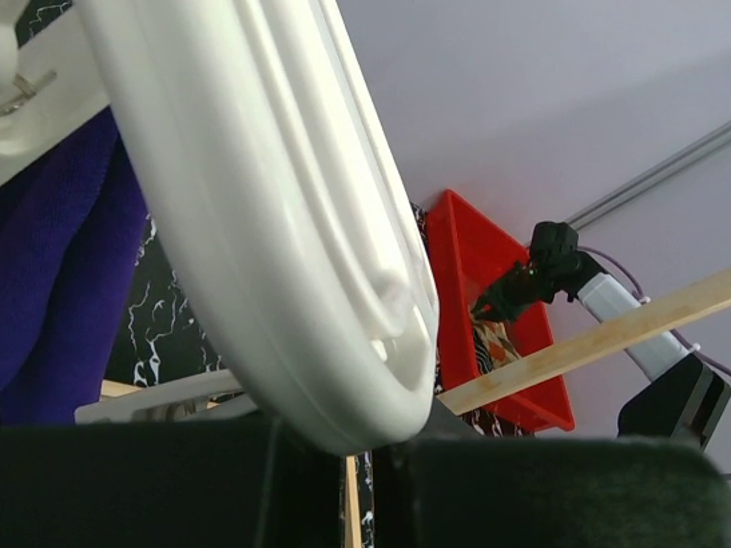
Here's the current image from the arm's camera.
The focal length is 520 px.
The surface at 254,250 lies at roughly 6 cm from the camera.
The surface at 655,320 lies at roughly 40 cm from the camera.
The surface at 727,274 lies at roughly 37 cm from the camera.
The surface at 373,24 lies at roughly 77 cm from the camera.
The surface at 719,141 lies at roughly 97 cm from the camera.
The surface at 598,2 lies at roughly 76 cm from the camera.
